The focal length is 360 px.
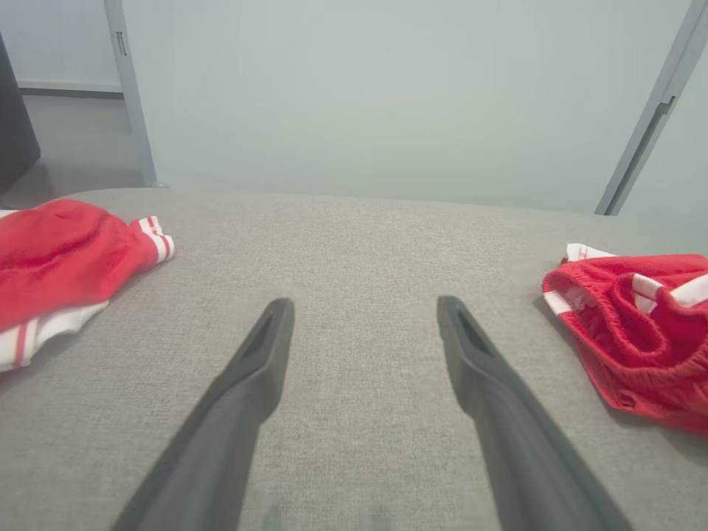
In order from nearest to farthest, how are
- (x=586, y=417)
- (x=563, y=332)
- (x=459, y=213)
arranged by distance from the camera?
1. (x=586, y=417)
2. (x=563, y=332)
3. (x=459, y=213)

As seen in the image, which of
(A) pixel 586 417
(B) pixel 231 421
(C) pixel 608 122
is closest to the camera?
(B) pixel 231 421

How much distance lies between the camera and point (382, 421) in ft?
0.649

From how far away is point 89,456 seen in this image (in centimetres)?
17.7

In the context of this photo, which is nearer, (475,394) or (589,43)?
(475,394)

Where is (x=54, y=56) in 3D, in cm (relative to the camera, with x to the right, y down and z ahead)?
(-149.4, -104.1, 177.9)

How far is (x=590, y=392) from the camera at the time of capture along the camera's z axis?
217 millimetres

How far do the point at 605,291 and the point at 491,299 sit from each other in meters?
0.077

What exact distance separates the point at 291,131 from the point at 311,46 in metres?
0.143

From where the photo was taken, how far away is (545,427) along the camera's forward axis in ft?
0.208

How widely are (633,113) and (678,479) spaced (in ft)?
2.353

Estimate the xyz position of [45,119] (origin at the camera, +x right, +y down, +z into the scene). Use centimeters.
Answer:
(-149.2, -70.7, 174.9)

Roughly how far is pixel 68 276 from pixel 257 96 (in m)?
0.483

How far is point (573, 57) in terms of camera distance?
59.6 cm

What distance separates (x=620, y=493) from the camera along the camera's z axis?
0.576ft

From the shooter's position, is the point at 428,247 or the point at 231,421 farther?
the point at 428,247

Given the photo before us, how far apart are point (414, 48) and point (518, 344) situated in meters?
0.529

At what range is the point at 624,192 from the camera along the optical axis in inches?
29.20

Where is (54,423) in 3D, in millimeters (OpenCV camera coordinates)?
(-152, 81, 188)

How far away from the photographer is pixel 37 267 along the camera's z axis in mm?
227

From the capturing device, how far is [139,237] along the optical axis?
29.2 cm

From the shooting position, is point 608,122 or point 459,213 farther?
point 608,122

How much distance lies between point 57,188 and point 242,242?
1.388 m
